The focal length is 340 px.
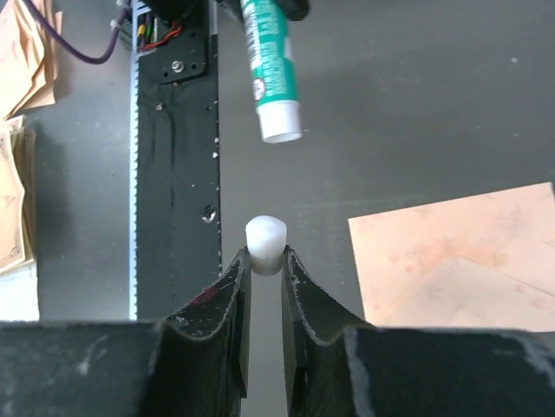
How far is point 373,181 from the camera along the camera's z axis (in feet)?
1.03

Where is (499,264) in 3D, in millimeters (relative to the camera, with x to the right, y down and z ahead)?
(179, 43, 270)

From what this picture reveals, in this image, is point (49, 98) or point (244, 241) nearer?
point (244, 241)

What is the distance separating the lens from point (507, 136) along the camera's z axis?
27.6 centimetres

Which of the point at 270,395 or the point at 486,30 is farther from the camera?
the point at 270,395

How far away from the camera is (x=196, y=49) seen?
1.283 ft

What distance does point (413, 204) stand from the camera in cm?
30.0

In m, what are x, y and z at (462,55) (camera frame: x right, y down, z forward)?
(0.162, -0.137, 0.294)

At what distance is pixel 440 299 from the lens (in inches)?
11.18

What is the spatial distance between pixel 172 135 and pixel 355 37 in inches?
9.02

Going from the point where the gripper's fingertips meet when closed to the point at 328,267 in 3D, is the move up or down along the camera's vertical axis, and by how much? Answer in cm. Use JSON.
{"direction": "down", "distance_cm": 3.3}

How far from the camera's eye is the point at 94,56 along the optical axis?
465mm

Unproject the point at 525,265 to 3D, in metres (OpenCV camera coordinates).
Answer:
(0.194, 0.042, 0.264)

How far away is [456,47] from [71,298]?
523 mm

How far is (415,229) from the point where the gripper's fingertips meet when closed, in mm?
193

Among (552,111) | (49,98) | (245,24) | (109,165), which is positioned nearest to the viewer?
(245,24)

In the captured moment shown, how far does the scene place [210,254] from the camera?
0.37m

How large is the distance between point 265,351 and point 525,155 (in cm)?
29.1

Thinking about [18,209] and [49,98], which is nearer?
[18,209]

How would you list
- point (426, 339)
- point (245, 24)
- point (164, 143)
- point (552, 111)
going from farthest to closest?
point (164, 143) → point (552, 111) → point (245, 24) → point (426, 339)

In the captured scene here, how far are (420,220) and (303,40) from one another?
8.55 inches

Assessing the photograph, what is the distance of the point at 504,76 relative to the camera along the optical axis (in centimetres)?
28.0

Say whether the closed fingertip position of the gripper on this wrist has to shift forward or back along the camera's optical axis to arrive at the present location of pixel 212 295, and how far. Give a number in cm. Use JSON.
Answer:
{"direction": "back", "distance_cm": 5.2}

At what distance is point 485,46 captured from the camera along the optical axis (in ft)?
0.94

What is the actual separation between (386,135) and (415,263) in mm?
118

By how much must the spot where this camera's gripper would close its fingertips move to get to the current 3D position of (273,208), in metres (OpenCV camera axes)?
(0.000, -0.023, 0.202)

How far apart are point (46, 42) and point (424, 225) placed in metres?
0.55
